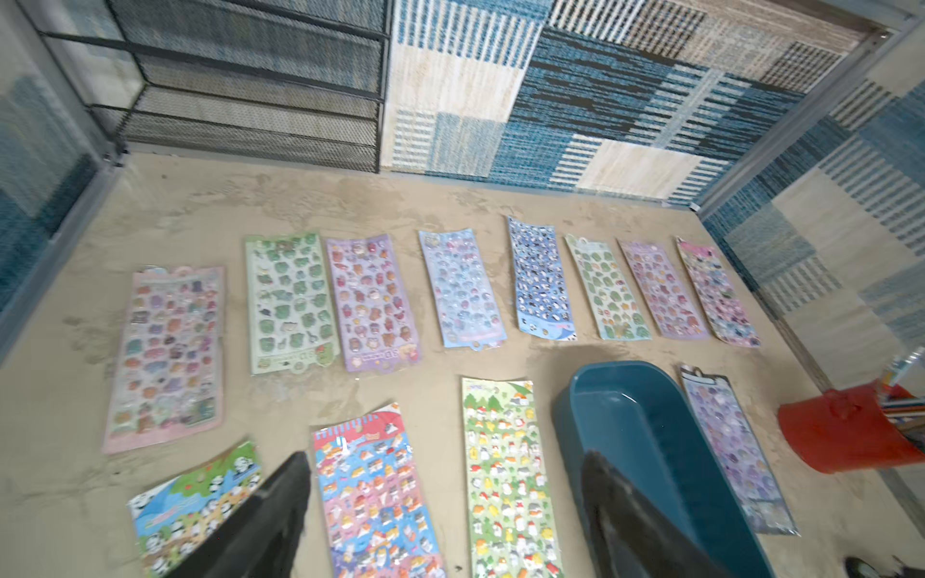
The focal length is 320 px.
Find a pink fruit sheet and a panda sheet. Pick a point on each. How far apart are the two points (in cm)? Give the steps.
Pink fruit sheet: at (380, 342), depth ≈ 41.6 cm
Panda sheet: at (178, 512), depth ≈ 28.7 cm
Offset across the image ≈ 19.4 cm
Depth offset = 41.6 − 28.7 = 12.9 cm
Straight-line distance = √(offset across the image² + depth offset²) = √(19.4² + 12.9²) = 23.3 cm
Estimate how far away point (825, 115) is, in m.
0.61
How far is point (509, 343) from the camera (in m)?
0.46
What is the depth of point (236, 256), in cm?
43.6
